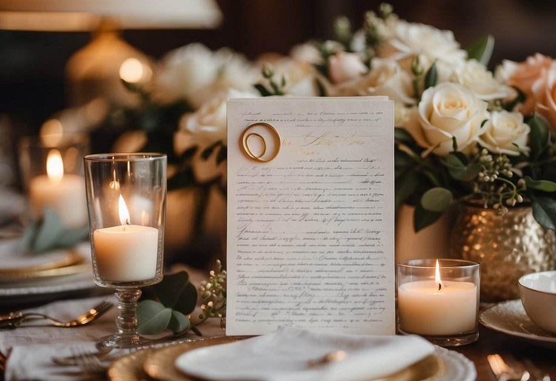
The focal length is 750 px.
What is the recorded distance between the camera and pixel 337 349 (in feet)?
2.36

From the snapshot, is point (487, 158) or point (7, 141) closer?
point (487, 158)

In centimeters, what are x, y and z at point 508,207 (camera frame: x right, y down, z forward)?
(30, 2, 98)

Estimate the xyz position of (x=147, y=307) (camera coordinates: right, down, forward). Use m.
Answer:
(-0.15, 0.13, 0.87)

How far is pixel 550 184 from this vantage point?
3.00ft

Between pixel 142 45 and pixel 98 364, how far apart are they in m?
4.75

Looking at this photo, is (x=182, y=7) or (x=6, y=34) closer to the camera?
(x=182, y=7)

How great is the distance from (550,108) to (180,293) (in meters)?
0.54

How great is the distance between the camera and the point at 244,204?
0.88m

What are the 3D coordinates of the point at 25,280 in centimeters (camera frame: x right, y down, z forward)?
(-37, 13, 112)

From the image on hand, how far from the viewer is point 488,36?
115 centimetres

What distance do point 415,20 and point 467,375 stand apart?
4059 millimetres

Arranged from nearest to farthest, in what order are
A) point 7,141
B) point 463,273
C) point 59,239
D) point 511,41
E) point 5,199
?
point 463,273, point 59,239, point 5,199, point 7,141, point 511,41

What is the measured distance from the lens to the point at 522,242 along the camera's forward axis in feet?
3.16

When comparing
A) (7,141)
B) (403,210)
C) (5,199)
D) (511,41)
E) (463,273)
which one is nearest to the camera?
(463,273)

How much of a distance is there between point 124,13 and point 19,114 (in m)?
3.63

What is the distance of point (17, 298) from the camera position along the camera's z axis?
1.09 meters

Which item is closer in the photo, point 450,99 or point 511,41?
point 450,99

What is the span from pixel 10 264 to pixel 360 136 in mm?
642

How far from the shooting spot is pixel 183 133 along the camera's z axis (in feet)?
3.98

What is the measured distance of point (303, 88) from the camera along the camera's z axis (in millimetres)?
1165

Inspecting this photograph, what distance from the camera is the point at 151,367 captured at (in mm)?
699

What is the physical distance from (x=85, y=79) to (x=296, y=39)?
10.9ft
